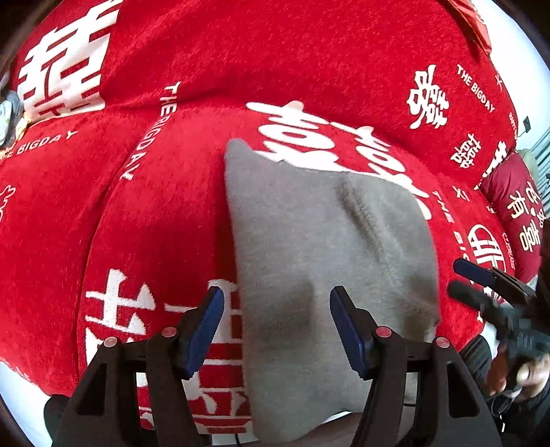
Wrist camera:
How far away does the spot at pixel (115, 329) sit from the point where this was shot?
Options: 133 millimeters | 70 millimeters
133 millimeters
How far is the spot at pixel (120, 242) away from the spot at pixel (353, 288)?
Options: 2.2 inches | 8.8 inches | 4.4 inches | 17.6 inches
8.8 inches
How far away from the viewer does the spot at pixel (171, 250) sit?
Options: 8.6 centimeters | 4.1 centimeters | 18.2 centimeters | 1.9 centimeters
18.2 centimeters
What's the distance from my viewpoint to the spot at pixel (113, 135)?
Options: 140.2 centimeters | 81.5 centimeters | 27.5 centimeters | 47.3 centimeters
27.5 centimeters
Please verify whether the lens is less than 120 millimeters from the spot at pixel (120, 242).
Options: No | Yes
No
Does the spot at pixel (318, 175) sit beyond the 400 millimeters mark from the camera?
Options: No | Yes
No
